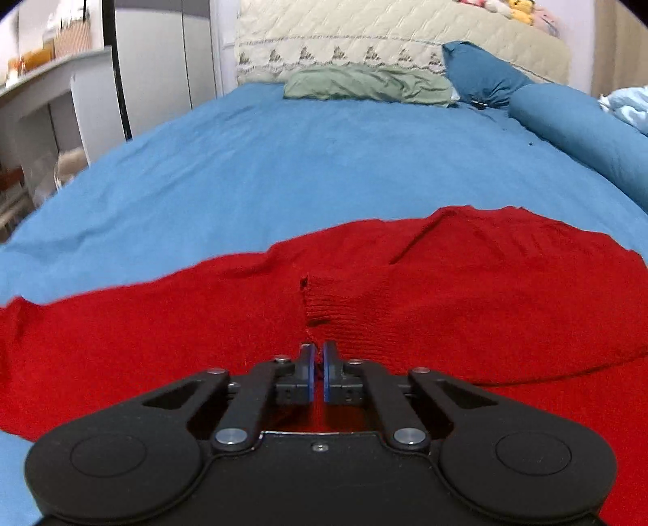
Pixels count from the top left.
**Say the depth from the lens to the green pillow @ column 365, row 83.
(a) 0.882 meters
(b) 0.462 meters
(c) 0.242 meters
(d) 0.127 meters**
(a) 0.882 meters

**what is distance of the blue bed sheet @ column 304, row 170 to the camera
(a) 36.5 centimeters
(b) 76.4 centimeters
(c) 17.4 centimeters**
(a) 36.5 centimeters

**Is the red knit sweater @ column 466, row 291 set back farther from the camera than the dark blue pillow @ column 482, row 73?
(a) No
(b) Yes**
(a) No

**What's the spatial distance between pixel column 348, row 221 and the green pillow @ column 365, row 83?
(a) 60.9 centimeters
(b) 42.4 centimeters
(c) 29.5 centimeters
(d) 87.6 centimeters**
(d) 87.6 centimeters

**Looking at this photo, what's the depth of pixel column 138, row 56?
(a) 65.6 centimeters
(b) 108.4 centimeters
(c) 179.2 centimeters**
(a) 65.6 centimeters

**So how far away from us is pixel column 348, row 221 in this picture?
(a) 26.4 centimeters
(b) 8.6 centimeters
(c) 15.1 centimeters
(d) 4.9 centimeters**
(a) 26.4 centimeters

